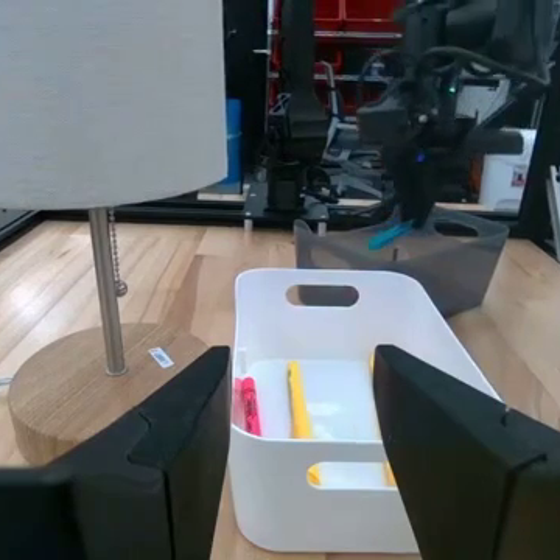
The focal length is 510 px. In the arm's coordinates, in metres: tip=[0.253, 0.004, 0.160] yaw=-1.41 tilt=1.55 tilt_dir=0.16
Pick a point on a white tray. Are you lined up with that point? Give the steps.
White tray: pixel (444, 333)
Where the gripper would land if lowered straight down: below the picture
Error right in the picture ≈ 0.110 m
Error up in the picture ≈ 0.196 m
Picture right, in the arm's axes = (cos(yaw), sin(yaw)) = (cos(-1.41), sin(-1.41)) = (0.160, -0.987)
Picture up, in the arm's axes = (-sin(yaw), cos(yaw)) = (0.987, 0.160)
Move = error right × picture right + error up × picture up = 0.110 × (0.160, -0.987) + 0.196 × (0.987, 0.160) = (0.211, -0.077) m
Goal = tip + move = (0.253, 0.004) + (0.211, -0.077) = (0.464, -0.073) m
Distance to move = √(0.211² + (-0.077)²) = 0.225 m
Lined up (within 0.02 m)? 0.225 ≥ 0.02, so no
